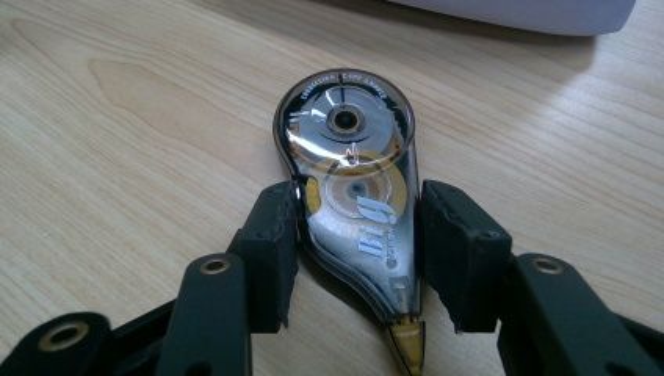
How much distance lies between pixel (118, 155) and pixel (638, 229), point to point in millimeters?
186 millimetres
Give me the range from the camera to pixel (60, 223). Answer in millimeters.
116 millimetres
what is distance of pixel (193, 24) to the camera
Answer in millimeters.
169 millimetres
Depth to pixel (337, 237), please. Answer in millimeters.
88 millimetres
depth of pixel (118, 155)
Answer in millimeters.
130 millimetres
